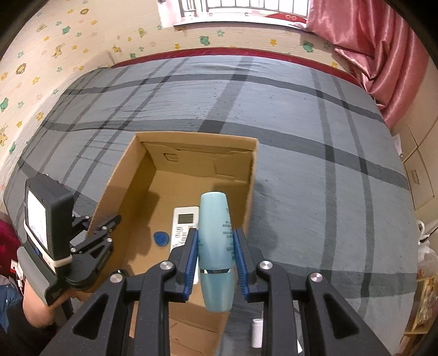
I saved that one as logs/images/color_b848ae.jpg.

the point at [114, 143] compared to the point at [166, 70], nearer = the point at [114, 143]
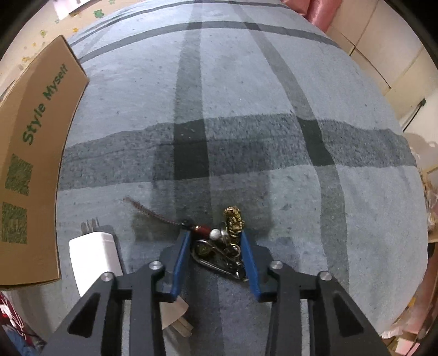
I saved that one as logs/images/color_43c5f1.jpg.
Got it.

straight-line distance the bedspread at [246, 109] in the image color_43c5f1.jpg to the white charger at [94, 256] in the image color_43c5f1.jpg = 6.9 inches
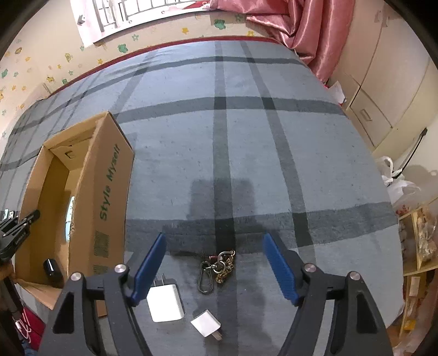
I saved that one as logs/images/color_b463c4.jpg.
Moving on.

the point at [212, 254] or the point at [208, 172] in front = the point at [212, 254]
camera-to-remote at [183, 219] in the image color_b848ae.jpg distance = 11.3 inches
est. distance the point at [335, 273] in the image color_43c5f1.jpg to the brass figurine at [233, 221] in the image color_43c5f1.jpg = 4.0 inches
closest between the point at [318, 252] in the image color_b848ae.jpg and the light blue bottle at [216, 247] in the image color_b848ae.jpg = the light blue bottle at [216, 247] in the image color_b848ae.jpg
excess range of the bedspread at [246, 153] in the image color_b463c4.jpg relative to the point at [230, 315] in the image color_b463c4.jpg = 4.3 inches
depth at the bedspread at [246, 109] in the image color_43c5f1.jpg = 5.6 inches
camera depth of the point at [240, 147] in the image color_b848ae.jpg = 9.5 inches
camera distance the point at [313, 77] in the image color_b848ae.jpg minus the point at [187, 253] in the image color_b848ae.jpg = 16.3 inches
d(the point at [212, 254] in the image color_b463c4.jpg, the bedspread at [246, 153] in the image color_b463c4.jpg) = 7.0 inches
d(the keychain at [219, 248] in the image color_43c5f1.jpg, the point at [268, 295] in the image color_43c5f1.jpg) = 2.1 inches
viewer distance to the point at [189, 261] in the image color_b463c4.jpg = 8.5 inches
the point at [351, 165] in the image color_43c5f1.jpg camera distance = 5.0 inches
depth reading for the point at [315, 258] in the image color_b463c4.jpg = 7.8 inches
